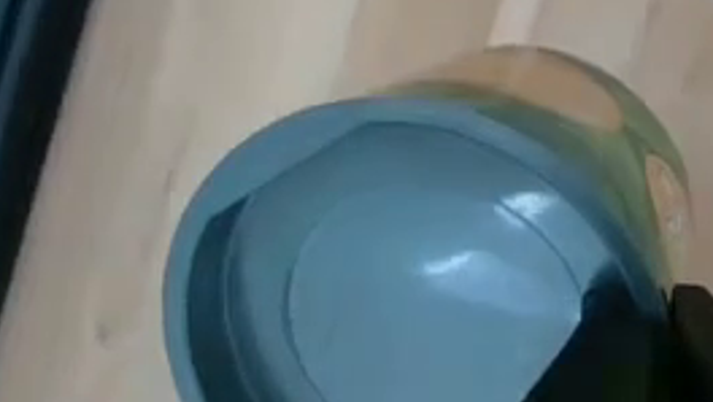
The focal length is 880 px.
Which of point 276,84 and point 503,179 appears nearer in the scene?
point 503,179

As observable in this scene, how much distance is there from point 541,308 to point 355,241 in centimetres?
2.5

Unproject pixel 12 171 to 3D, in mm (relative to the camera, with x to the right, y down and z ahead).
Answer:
(-111, -10, 326)

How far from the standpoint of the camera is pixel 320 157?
11.4cm

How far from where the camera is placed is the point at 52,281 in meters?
0.331

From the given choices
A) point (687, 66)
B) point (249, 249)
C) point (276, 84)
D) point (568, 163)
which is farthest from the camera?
point (276, 84)

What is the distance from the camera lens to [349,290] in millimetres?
117

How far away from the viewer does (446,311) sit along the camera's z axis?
11.2 centimetres

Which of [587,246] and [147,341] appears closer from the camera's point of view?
[587,246]

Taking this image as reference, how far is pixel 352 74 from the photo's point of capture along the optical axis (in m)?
0.288

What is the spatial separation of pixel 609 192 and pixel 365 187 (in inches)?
1.24

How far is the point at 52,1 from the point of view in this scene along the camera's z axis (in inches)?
12.66

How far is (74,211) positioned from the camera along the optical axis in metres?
0.328

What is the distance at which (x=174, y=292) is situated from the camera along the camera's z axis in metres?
0.117

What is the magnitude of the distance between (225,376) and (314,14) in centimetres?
19.3

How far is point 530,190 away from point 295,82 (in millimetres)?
199

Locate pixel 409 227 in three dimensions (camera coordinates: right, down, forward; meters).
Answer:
(0.007, 0.003, 0.112)

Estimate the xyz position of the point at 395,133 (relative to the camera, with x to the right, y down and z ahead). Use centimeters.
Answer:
(0.5, -0.8, 10.9)

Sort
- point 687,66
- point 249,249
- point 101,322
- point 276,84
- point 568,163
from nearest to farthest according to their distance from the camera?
point 568,163, point 249,249, point 687,66, point 276,84, point 101,322

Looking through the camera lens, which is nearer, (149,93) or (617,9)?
(617,9)

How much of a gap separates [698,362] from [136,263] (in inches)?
10.22

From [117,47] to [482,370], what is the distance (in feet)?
0.805

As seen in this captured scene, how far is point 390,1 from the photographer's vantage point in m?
0.284
